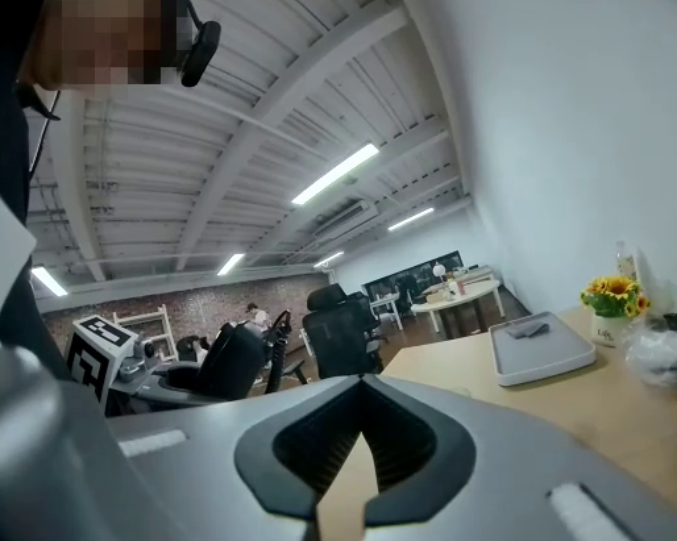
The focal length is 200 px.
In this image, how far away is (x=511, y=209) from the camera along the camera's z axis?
1.497m

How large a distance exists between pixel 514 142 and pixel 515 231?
115.4 cm

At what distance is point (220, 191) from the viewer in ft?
7.231

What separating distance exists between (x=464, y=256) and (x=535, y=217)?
3273 mm

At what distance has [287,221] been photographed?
3855 mm

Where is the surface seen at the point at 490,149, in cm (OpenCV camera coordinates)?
(131.7, -111.8, 132.1)

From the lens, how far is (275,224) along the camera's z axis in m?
4.057

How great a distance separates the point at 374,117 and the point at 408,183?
84.97 inches

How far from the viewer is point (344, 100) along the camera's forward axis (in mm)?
1787

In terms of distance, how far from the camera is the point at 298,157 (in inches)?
96.82

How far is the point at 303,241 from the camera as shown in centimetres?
492.4

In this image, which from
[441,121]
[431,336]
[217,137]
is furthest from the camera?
[431,336]

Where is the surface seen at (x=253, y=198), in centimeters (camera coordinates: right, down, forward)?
(-134.2, -112.9, 298.0)

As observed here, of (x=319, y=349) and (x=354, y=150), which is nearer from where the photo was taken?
(x=319, y=349)

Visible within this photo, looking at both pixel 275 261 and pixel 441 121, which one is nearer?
pixel 441 121

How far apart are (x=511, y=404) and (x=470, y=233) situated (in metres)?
4.687

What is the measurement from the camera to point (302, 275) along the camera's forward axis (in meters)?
5.662

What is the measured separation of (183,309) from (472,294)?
528.9 centimetres

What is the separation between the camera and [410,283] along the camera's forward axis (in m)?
4.257

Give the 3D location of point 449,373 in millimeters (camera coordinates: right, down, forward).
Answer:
(348, 330, 526)

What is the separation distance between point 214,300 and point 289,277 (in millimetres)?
2022

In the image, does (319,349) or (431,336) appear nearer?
(319,349)

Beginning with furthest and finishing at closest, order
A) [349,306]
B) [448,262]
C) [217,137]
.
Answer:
[448,262], [217,137], [349,306]
